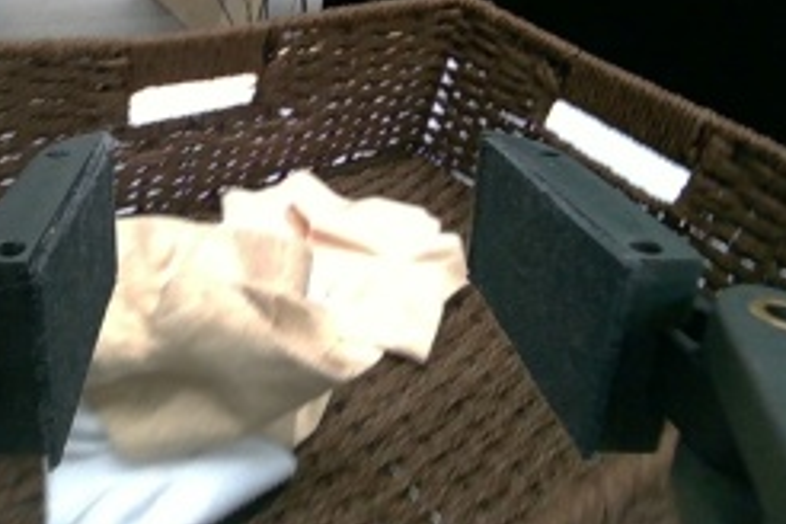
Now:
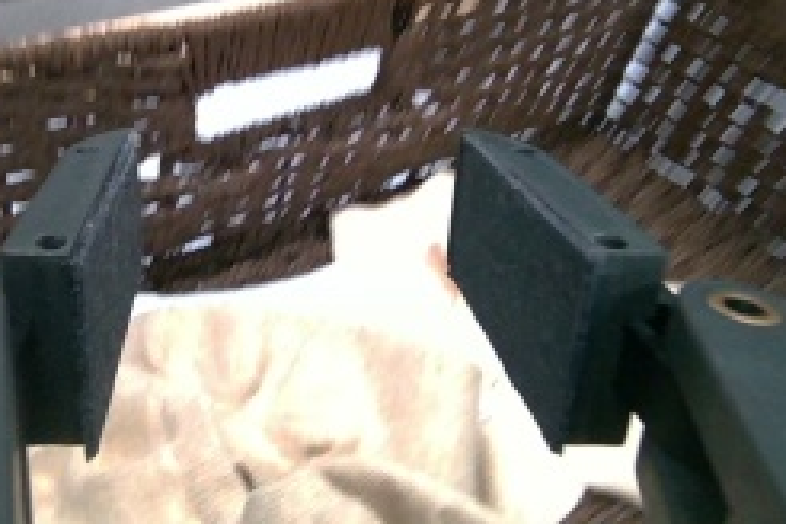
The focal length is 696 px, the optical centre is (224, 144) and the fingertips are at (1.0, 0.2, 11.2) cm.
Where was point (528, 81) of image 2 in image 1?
[361, 108]
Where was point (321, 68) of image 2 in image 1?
[215, 82]
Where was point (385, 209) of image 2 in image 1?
[262, 193]
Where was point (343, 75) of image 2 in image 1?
[231, 89]
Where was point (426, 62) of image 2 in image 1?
[287, 86]
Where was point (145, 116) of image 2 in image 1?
[97, 101]
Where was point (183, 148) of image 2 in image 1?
[119, 128]
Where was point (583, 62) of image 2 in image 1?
[400, 99]
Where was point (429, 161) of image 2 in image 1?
[292, 161]
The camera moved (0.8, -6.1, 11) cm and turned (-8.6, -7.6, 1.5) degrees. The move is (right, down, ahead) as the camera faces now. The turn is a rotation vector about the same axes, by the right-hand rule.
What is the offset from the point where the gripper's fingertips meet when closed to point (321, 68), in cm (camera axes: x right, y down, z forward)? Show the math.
Match in image 1: (215, 82)
Lens distortion: small
Corrected for the turn = (215, 82) rotated by (8.6, 7.6, -1.5) degrees = (306, -27)
Shift in y = -27 - 68 = -95 px
Pixels from centre = -27 - 144 = -171 px
Depth = (focal length * move down - pixels from centre * move ahead) / shift = (696 * (-6.1) - (-171) * 11) / (-95) = (-4245.6 - (-1881)) / (-95) = -2364.6 / (-95) = 24.9 cm
Right of the camera = (x - centre x) * depth / focal length = (321 - 224) * 24.9 / 696 = 3.5 cm
Down from the camera = (y - centre y) * depth / focal length = (68 - 144) * 24.9 / 696 = -2.7 cm
Offset = (right, down, depth) - fingertips = (3.5, -2.7, 24.9) - (1.0, 0.2, 11.2) = (2.5, -2.9, 13.7) cm
Between the fingers? no
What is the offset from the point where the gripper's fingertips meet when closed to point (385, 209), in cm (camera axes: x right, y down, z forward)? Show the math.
Match in image 1: (262, 193)
Lens distortion: small
Corrected for the turn = (262, 193) rotated by (8.6, 7.6, -1.5) degrees = (356, 86)
Shift in y = 86 - 209 = -123 px
Pixels from centre = 86 - 144 = -58 px
Depth = (focal length * move down - pixels from centre * move ahead) / shift = (696 * (-6.1) - (-58) * 11) / (-123) = (-4245.6 - (-638)) / (-123) = -3607.6 / (-123) = 29.3 cm
Right of the camera = (x - centre x) * depth / focal length = (385 - 224) * 29.3 / 696 = 6.8 cm
Down from the camera = (y - centre y) * depth / focal length = (209 - 144) * 29.3 / 696 = 2.7 cm
Offset = (right, down, depth) - fingertips = (6.8, 2.7, 29.3) - (1.0, 0.2, 11.2) = (5.8, 2.5, 18.1) cm
Between the fingers? no
